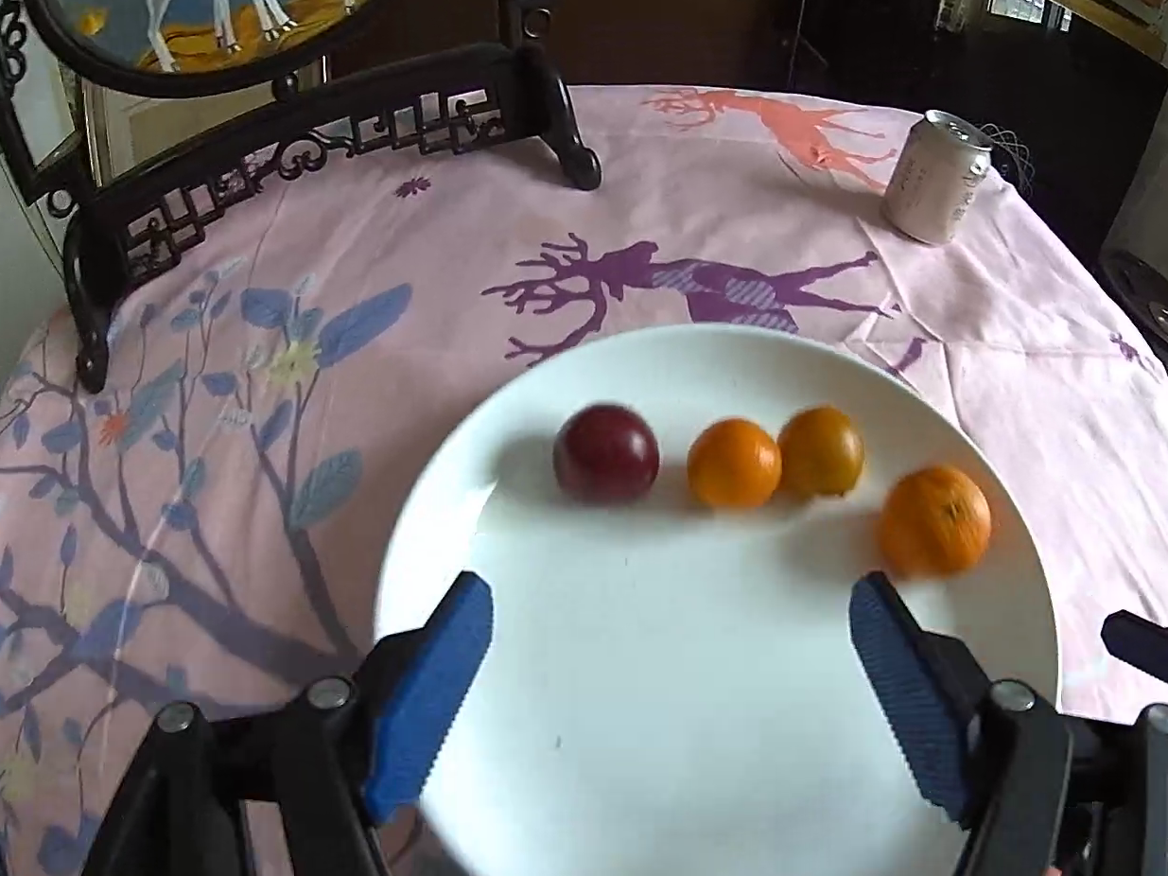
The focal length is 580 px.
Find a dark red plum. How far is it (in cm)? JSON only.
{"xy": [604, 454], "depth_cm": 20.7}
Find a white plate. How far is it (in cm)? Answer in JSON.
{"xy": [669, 771], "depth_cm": 17.3}
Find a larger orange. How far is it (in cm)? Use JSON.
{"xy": [935, 520], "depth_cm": 20.5}
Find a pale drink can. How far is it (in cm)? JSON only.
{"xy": [938, 177], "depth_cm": 34.6}
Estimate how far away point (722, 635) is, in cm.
20.4
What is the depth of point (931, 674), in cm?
8.0
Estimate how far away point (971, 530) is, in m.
0.204
